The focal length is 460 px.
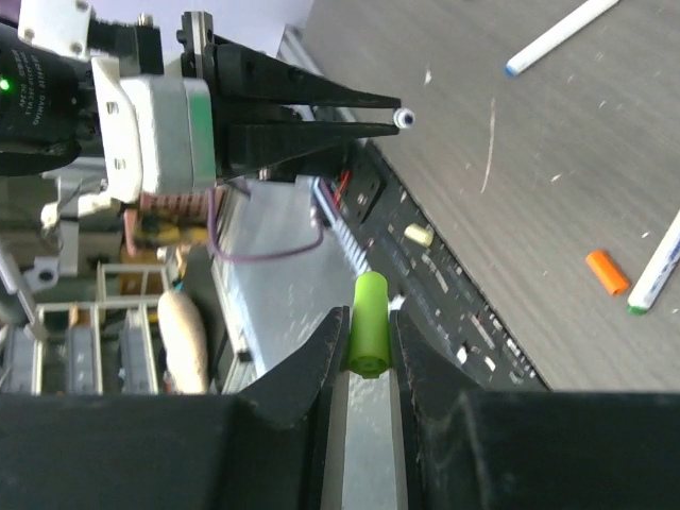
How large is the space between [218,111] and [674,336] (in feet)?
0.933

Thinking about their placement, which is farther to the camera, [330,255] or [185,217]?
[185,217]

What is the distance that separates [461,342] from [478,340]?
0.021m

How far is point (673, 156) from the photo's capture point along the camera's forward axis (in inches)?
10.21

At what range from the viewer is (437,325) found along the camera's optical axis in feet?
1.440

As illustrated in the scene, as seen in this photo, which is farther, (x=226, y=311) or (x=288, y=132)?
(x=226, y=311)

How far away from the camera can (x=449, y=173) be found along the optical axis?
428 millimetres

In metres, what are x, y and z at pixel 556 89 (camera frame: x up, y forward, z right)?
(0.123, 0.329, 0.161)

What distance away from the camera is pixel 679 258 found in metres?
0.255

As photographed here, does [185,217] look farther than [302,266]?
Yes

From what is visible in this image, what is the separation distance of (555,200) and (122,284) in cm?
480.3

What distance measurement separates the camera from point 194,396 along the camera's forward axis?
0.034 meters

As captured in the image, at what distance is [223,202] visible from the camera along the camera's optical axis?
1028 millimetres

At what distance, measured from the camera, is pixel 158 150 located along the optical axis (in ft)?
0.542

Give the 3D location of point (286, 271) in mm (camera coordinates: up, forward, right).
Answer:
(-27, 744, -84)

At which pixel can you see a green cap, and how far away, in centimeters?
(369, 292), 14.6 centimeters

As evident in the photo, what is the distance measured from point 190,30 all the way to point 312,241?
458 millimetres

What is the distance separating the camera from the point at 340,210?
596 mm
